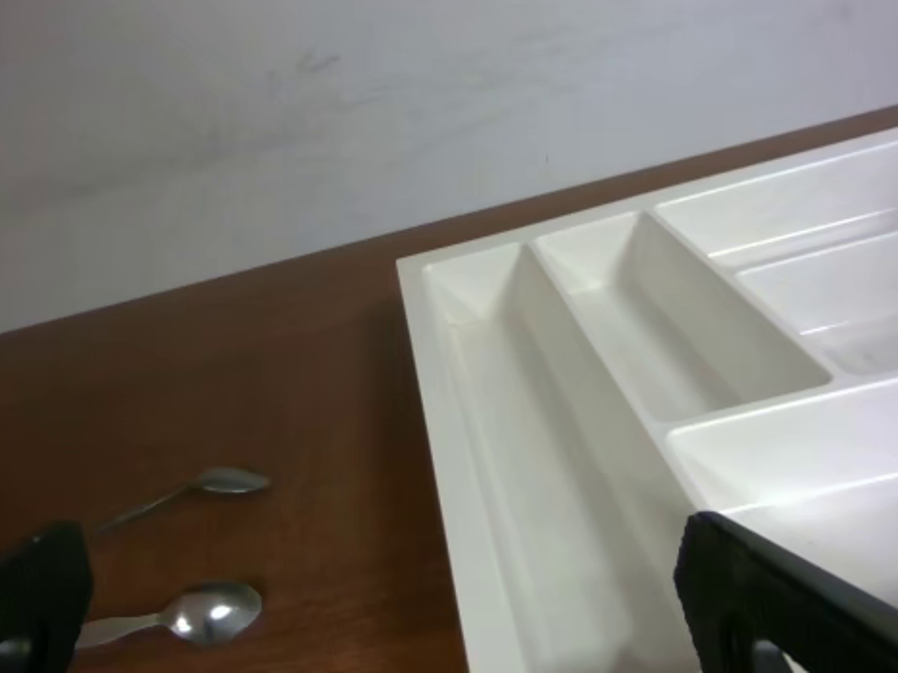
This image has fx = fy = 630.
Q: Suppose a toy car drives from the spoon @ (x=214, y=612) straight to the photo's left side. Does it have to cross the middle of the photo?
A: no
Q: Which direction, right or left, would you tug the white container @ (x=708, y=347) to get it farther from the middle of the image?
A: right
